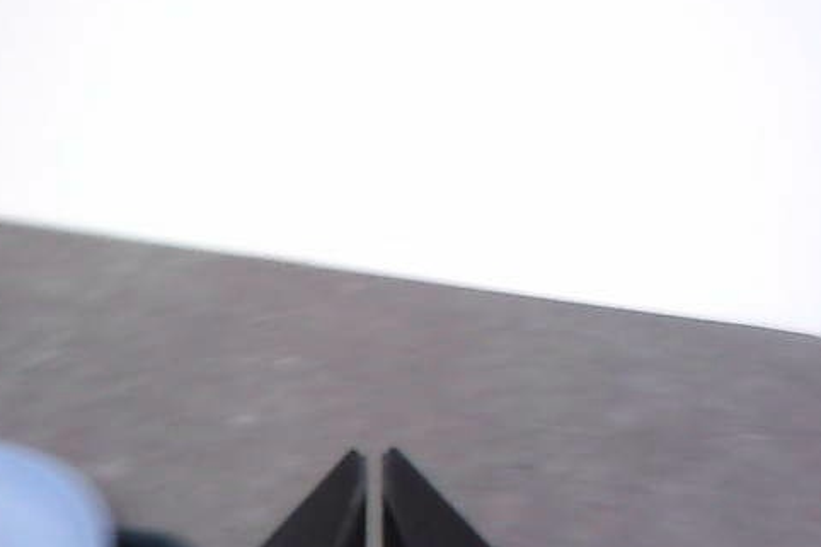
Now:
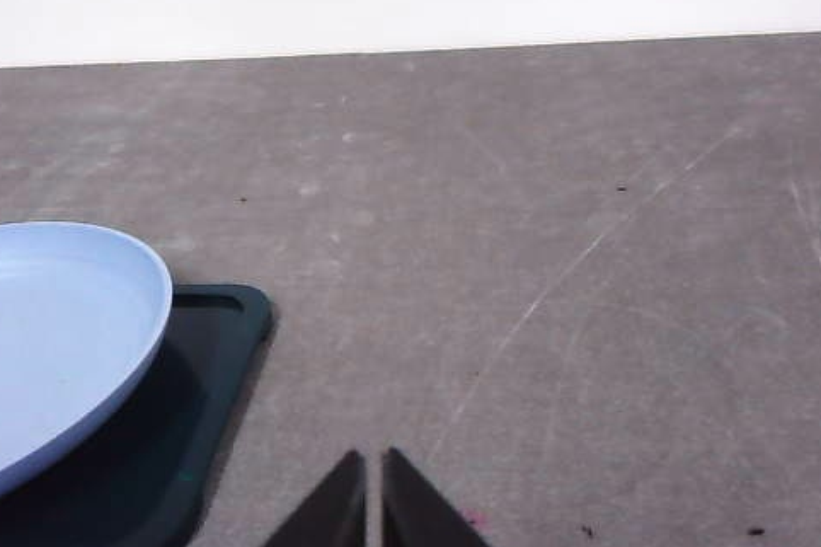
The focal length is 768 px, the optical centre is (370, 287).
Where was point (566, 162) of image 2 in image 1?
[477, 428]
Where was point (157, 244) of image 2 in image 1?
[89, 465]
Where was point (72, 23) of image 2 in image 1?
[37, 190]
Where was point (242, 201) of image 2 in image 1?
[179, 424]
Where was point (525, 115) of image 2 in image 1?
[446, 365]
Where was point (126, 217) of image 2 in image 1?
[64, 426]
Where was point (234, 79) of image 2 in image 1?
[184, 272]
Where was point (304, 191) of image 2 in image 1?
[238, 421]
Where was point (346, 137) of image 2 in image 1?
[285, 361]
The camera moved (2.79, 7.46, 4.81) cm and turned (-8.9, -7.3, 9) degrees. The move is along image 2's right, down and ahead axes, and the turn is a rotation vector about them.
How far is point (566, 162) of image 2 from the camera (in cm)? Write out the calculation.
In image 1: (477, 428)
Lens distortion: small
Without the rotation = (477, 428) rotated by (8.9, 7.3, -9) degrees = (588, 283)
Parallax in y = 283 − 162 = 121 px
Pixels from centre = 283 − 287 = -4 px
Depth = (focal length × move down − pixels from centre × move ahead) ÷ parallax = (768 × 7.46 − (-4) × 4.81) ÷ 121 = (5729.28 − (-19.24)) ÷ 121 = 5748.52 ÷ 121 = 47.5 cm
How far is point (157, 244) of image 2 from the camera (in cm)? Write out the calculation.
In image 1: (89, 465)
Lens distortion: small
Without the rotation = (89, 465) rotated by (8.9, 7.3, -9) degrees = (221, 371)
Parallax in y = 371 − 244 = 127 px
Pixels from centre = 371 − 287 = 84 px
Depth = (focal length × move down − pixels from centre × move ahead) ÷ parallax = (768 × 7.46 − 84 × 4.81) ÷ 127 = (5729.28 − 404.04) ÷ 127 = 5325.24 ÷ 127 = 41.9 cm
